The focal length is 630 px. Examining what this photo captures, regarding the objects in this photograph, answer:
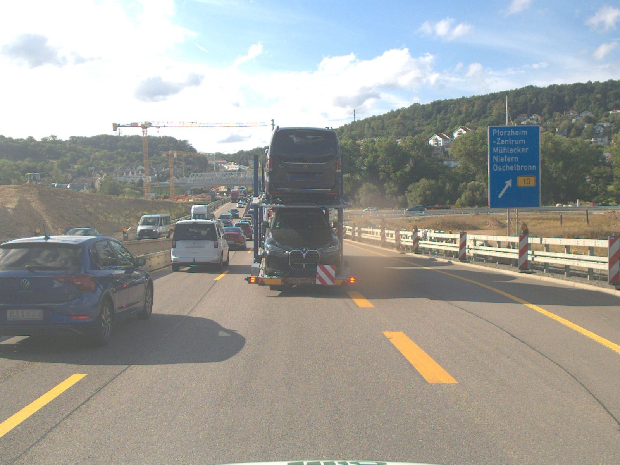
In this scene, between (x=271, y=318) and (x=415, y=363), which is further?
(x=271, y=318)

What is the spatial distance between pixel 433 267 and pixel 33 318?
18.3 metres

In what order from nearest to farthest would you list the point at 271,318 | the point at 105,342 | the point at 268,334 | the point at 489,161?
the point at 105,342, the point at 268,334, the point at 271,318, the point at 489,161

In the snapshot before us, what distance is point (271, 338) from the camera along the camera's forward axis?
8.84 meters

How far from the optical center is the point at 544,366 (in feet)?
23.1

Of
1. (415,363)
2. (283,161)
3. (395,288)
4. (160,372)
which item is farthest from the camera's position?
(395,288)

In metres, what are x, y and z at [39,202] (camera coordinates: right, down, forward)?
(-25.42, -2.70, 58.50)

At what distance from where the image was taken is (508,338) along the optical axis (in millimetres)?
8783

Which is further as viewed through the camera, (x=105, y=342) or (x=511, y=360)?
(x=105, y=342)

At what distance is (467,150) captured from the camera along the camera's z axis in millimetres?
24015

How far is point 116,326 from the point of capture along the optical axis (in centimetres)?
944

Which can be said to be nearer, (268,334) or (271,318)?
(268,334)

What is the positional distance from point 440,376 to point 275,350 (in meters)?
2.37

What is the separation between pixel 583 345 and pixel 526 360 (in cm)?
151

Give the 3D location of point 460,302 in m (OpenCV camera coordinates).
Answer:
(3.12, 1.37, 12.98)

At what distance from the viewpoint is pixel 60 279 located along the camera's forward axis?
753cm

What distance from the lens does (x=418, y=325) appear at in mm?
9863

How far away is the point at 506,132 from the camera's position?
2373 cm

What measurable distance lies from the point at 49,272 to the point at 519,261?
1579cm

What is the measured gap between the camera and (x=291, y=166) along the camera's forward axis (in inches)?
578

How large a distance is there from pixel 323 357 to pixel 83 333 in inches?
115

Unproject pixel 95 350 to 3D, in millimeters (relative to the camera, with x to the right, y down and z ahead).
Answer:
(-2685, 1409, 7829)

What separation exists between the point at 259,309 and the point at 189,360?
181 inches
